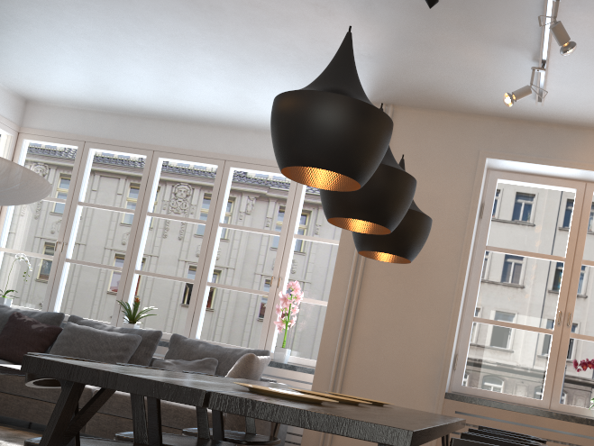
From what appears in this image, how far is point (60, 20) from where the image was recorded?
18.7 feet

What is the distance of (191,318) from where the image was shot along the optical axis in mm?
6950

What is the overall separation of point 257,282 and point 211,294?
392 centimetres

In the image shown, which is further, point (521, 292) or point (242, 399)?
point (521, 292)

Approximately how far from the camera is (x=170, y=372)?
2.97 meters

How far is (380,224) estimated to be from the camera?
3238 mm

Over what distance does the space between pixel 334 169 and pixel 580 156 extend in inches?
136

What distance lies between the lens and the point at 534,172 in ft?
18.8

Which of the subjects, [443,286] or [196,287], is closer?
[443,286]

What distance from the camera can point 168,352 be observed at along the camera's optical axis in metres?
6.26

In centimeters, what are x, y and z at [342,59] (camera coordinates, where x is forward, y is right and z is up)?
(272, 16, 54)

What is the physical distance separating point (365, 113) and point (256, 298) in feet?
200

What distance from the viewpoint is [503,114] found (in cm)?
560

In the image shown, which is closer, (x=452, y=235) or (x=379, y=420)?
(x=379, y=420)

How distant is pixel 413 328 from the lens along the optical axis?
18.0 ft

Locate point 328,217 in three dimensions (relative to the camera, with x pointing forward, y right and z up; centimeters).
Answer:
(332, 13, 2)

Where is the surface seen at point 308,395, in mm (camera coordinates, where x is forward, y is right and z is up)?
(2739, 39, -602)

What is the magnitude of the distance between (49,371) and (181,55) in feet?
13.0

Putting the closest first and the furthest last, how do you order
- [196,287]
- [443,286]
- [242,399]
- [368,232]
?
[242,399] → [368,232] → [443,286] → [196,287]

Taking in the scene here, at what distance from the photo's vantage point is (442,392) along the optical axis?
533 cm

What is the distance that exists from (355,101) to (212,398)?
1047 mm

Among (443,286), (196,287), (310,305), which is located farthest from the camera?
(310,305)

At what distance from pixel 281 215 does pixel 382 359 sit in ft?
192
